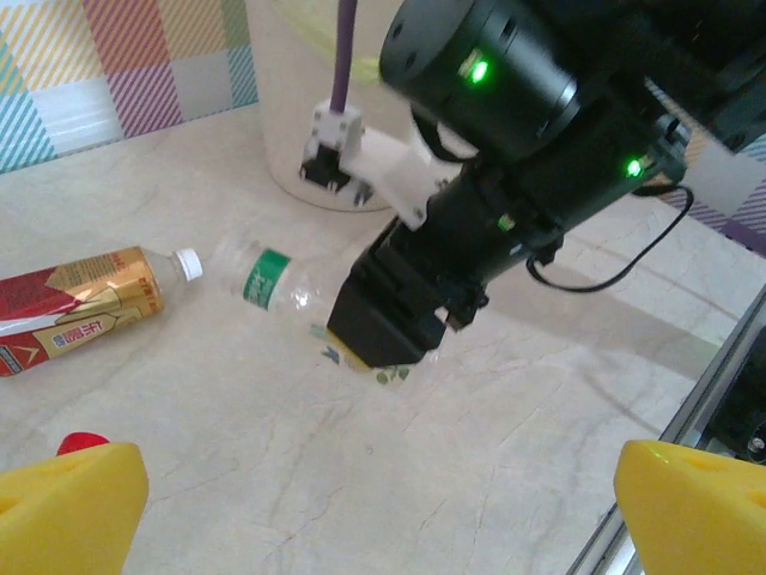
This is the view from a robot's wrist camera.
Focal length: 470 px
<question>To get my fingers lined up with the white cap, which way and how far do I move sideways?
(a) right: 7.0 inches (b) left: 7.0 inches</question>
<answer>(b)</answer>
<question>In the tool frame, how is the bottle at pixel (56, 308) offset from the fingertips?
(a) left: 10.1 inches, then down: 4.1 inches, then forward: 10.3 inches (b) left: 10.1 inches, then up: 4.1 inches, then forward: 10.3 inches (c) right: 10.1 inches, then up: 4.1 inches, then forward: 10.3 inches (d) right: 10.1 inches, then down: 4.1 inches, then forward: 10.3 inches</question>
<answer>(a)</answer>
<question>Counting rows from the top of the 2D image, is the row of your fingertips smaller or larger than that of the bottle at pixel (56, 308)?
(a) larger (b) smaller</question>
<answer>(a)</answer>
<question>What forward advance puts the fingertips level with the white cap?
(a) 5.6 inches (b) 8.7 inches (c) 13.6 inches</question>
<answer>(c)</answer>
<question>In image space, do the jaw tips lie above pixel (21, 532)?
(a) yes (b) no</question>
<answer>(a)</answer>
